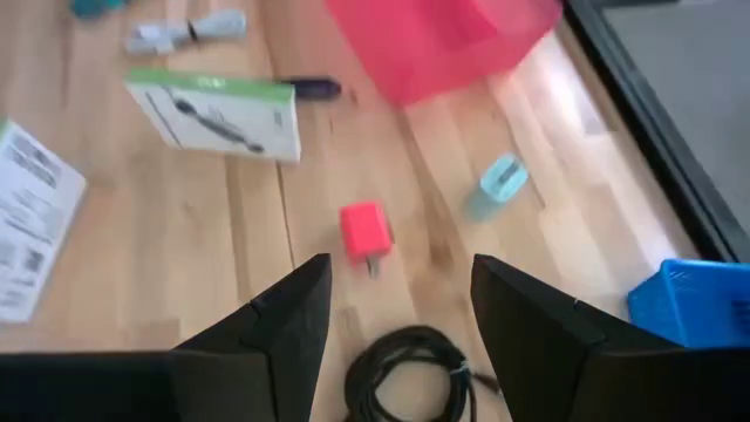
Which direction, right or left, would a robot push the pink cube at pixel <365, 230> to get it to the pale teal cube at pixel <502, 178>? Right
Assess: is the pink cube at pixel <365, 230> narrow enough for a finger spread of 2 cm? No
